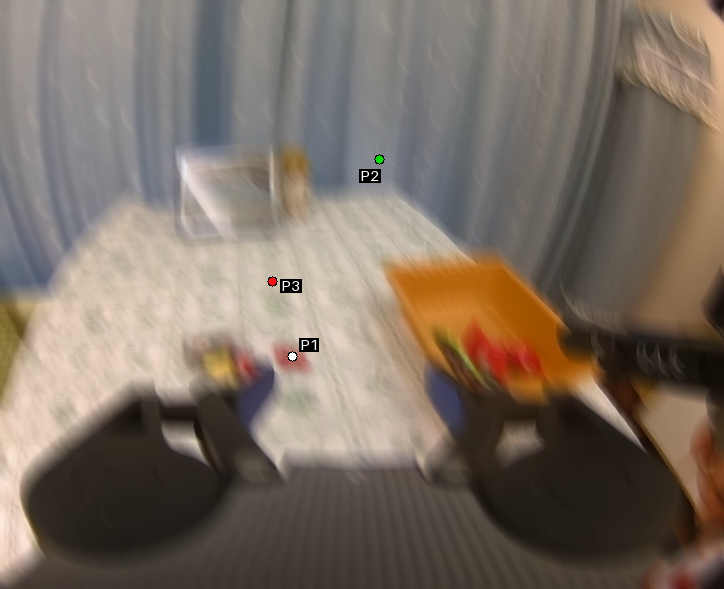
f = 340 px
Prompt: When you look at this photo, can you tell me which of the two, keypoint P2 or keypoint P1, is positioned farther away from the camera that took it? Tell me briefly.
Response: Comparing keypoint P1 and keypoint P2, the more distant object is keypoint P2.

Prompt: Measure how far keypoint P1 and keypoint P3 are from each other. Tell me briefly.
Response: The estimated distance from keypoint P3 to keypoint P1 is 17.6 centimeters.

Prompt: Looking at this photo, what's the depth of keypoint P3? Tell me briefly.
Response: The estimated depth of keypoint P3 from the camera is 53.0 centimeters.

